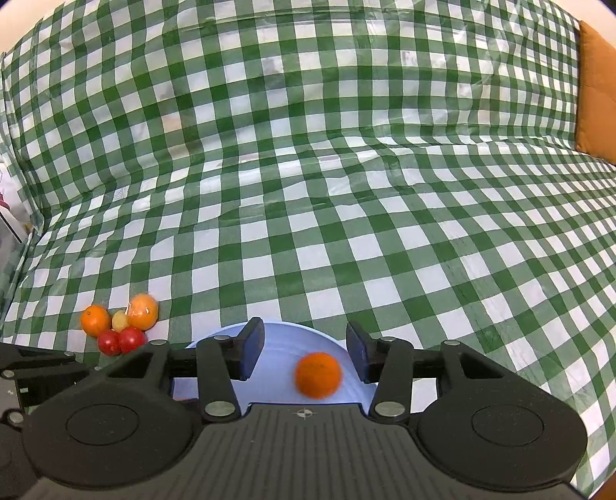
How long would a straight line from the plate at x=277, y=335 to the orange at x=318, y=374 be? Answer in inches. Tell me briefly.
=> Roughly 2.2 inches in a straight line.
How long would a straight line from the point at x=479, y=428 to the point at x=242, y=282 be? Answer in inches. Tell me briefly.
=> Roughly 11.0 inches in a straight line.
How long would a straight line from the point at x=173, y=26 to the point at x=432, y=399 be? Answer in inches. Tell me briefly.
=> Roughly 23.0 inches in a straight line.
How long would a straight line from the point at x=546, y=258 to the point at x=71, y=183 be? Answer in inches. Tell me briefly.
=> Roughly 31.8 inches in a straight line.
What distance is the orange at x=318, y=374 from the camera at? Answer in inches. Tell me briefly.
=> The depth is 8.2 inches.
